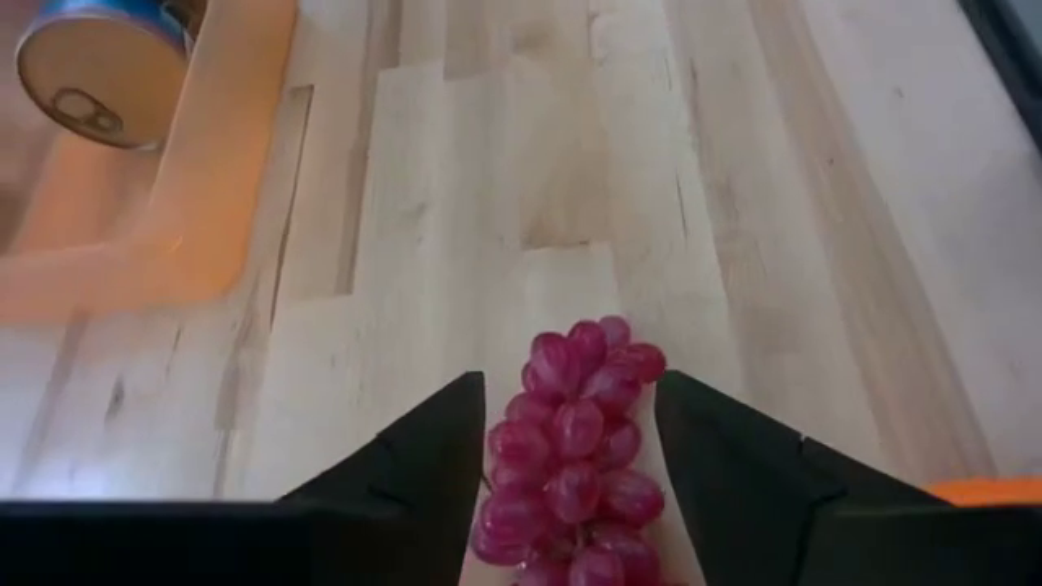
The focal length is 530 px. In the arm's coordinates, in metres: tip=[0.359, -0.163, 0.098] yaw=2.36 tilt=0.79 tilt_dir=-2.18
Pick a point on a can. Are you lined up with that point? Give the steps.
Can: at (103, 49)
Going straight down, the gripper lands at: (593, 441)
Error right in the picture ≈ -0.254 m
Error up in the picture ≈ 0.214 m
Picture right, in the arm's axes = (cos(yaw), sin(yaw)) = (cos(2.36), sin(2.36)) = (-0.710, 0.704)
Picture up, in the arm's axes = (-sin(yaw), cos(yaw)) = (-0.704, -0.710)
Move = error right × picture right + error up × picture up = -0.254 × (-0.710, 0.704) + 0.214 × (-0.704, -0.710) = (0.030, -0.331) m
Goal = tip + move = (0.359, -0.163) + (0.030, -0.331) = (0.389, -0.494) m
Distance to move = √(0.030² + (-0.331)²) = 0.332 m
Lined up (within 0.02 m)? 0.332 ≥ 0.02, so no
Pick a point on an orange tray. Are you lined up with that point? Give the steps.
Orange tray: at (106, 262)
Going straight down, the gripper lands at: (593, 441)
Error right in the picture ≈ -0.215 m
Error up in the picture ≈ 0.084 m
Picture right, in the arm's axes = (cos(yaw), sin(yaw)) = (cos(2.36), sin(2.36)) = (-0.710, 0.704)
Picture up, in the arm's axes = (-sin(yaw), cos(yaw)) = (-0.704, -0.710)
Move = error right × picture right + error up × picture up = -0.215 × (-0.710, 0.704) + 0.084 × (-0.704, -0.710) = (0.094, -0.211) m
Goal = tip + move = (0.359, -0.163) + (0.094, -0.211) = (0.453, -0.374) m
Distance to move = √(0.094² + (-0.211)²) = 0.231 m
Lined up (within 0.02 m)? 0.231 ≥ 0.02, so no
